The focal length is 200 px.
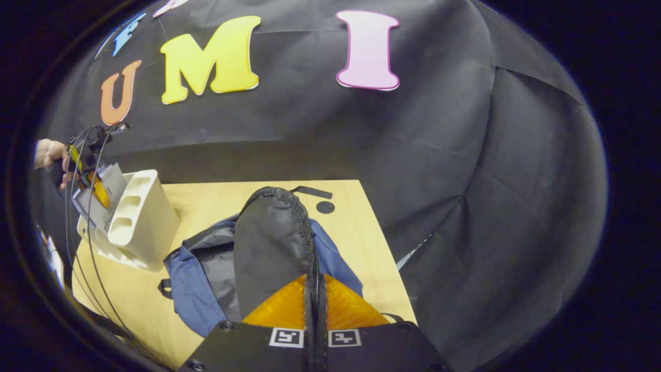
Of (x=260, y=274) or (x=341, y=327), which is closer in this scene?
(x=341, y=327)

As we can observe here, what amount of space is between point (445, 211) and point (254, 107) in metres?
0.79

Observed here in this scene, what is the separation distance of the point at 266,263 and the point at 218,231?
329mm

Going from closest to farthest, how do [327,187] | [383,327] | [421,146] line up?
1. [383,327]
2. [421,146]
3. [327,187]

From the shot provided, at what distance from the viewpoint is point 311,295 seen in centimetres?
10.1

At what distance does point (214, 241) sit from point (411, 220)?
0.71m

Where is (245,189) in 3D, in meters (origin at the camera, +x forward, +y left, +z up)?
(0.650, 0.294, -0.006)

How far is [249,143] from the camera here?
0.56 metres

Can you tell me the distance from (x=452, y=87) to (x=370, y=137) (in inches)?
13.13

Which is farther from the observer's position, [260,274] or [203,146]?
[203,146]

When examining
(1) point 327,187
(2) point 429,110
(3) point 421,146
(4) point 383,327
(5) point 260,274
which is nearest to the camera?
(4) point 383,327

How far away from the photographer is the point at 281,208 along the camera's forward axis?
0.18 m

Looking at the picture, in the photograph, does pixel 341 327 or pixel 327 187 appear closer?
pixel 341 327

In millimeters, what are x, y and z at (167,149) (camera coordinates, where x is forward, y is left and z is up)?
(532, 578, 175)

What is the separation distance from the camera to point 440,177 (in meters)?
0.62

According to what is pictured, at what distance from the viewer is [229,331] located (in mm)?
51

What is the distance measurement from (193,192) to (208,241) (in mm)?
337

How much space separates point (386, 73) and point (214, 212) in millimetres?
680

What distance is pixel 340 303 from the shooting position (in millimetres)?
91

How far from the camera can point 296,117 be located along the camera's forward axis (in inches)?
20.91

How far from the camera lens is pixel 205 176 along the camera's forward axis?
25.14 inches

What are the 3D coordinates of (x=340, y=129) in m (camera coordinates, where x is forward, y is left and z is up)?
(0.569, -0.032, 0.189)

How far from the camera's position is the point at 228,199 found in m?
0.60
